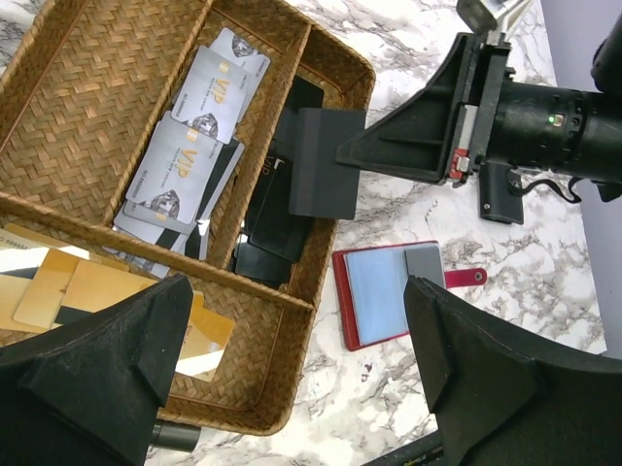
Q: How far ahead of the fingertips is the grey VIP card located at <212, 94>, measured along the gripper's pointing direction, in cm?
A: 24.3 cm
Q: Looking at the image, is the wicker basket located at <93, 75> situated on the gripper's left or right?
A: Left
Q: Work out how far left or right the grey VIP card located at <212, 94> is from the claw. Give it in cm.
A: 8.7 cm left
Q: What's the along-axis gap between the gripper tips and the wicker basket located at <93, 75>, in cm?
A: 21.8 cm
